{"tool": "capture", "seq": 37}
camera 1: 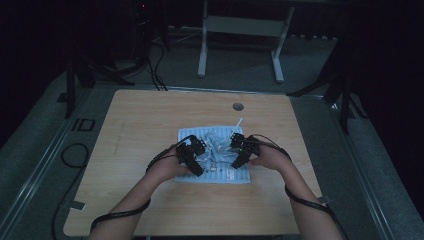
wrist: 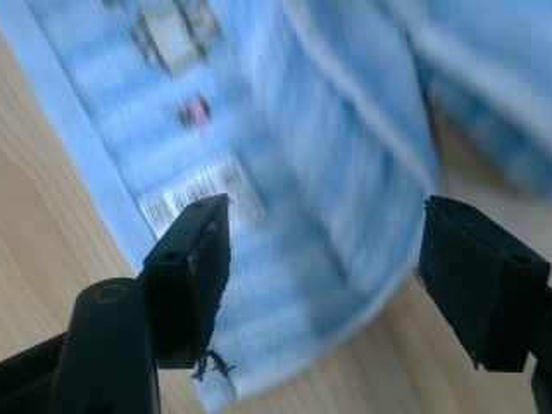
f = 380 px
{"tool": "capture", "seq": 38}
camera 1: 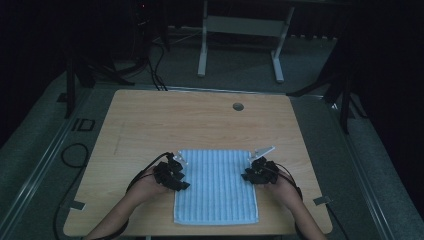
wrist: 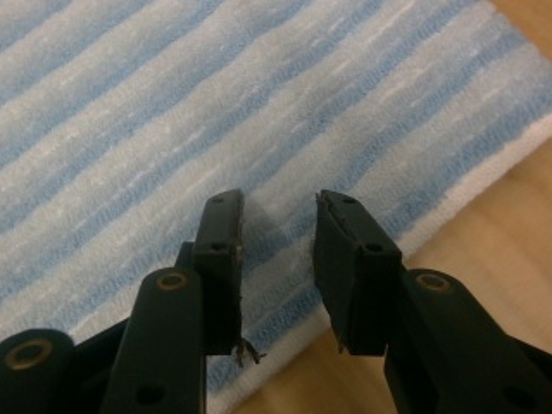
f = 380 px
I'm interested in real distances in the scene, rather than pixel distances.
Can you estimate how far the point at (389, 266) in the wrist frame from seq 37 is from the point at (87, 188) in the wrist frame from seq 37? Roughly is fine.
Approx. 12 cm.

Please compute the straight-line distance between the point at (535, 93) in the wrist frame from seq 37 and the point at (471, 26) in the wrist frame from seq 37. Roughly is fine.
Approx. 3 cm.

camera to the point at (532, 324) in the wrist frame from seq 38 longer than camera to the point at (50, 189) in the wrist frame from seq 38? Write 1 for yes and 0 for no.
1

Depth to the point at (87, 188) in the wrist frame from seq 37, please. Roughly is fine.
Approx. 14 cm.

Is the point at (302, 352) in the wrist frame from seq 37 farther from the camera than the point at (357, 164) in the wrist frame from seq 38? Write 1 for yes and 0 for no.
1

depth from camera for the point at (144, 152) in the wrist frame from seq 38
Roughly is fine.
Approx. 12 cm.

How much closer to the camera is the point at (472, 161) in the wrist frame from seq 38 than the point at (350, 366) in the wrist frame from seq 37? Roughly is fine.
2 cm.

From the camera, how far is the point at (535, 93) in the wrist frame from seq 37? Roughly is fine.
Approx. 12 cm.

